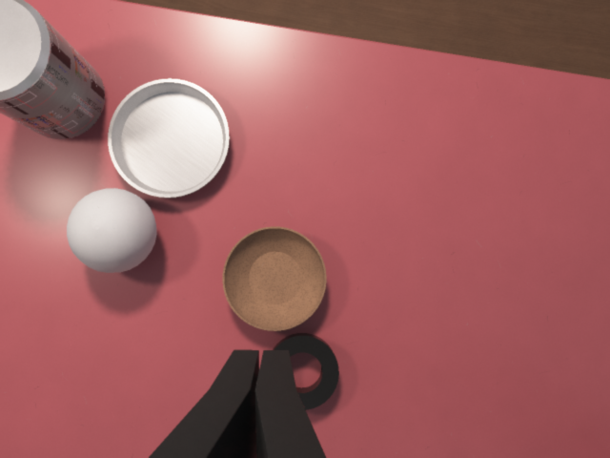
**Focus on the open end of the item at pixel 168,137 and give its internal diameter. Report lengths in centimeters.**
9.5 centimeters

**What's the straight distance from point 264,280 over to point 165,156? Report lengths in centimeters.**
13.6 centimeters

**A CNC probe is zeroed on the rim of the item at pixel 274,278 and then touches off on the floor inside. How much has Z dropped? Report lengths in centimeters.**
1.9 centimeters

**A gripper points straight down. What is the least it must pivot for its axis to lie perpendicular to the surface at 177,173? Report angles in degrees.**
0°

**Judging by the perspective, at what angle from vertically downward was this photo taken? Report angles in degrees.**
5°

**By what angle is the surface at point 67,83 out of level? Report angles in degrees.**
90°

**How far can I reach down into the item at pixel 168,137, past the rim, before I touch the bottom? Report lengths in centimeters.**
1.3 centimeters

